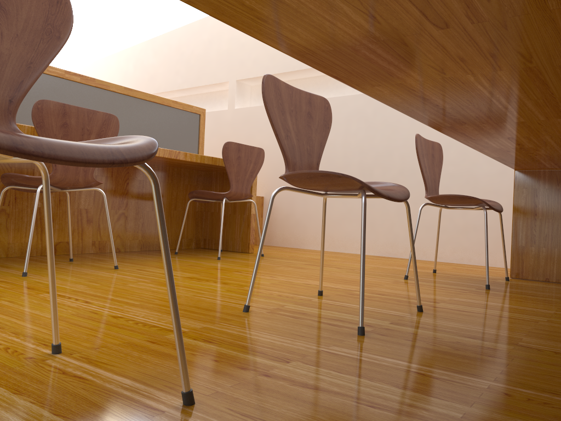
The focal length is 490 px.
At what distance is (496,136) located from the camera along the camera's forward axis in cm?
155

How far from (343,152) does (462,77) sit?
9.30 feet

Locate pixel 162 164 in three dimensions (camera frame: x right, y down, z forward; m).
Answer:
(-0.75, -0.29, 3.07)

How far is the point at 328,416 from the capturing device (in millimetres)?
690

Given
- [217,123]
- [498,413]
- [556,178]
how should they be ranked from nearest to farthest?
[498,413] < [556,178] < [217,123]

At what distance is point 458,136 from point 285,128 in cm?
57

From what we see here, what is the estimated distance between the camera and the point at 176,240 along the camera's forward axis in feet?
11.0

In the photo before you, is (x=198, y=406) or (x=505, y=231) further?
(x=505, y=231)

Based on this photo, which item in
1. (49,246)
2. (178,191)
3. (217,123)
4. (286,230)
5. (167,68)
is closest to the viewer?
(49,246)

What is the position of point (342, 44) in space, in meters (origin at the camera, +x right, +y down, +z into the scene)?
(0.10, -0.27, 0.78)

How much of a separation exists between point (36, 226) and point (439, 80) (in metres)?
2.28

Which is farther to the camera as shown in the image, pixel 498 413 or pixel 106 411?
pixel 498 413

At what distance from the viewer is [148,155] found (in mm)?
664

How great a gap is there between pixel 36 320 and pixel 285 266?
1535 mm

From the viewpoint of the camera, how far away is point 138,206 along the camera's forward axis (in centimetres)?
308

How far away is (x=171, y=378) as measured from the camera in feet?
2.67

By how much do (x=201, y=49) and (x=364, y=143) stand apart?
2.03 meters

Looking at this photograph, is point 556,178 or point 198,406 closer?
point 198,406

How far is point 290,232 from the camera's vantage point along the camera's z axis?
13.2 ft

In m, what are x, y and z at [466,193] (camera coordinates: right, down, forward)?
(1.23, -0.11, 3.20)

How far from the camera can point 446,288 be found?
204cm

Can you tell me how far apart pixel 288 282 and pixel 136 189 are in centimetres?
147

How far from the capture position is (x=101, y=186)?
112 inches
